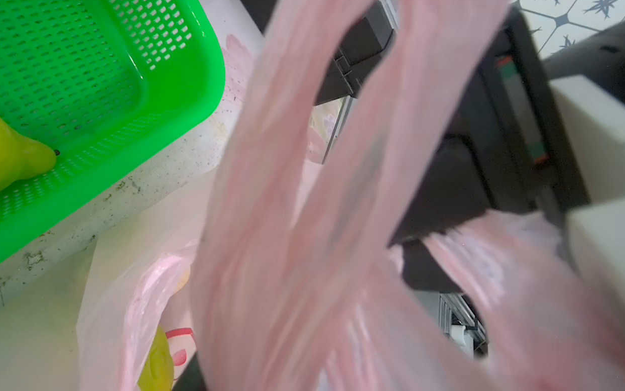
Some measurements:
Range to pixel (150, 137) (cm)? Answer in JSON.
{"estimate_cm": 25.5}
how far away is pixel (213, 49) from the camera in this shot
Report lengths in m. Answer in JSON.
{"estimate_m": 0.318}
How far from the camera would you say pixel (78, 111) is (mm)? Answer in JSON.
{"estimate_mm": 294}
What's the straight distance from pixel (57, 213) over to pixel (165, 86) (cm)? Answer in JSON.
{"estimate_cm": 18.4}
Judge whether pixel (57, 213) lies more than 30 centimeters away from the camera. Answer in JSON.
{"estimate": false}
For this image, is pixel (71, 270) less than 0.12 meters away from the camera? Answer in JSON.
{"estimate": false}
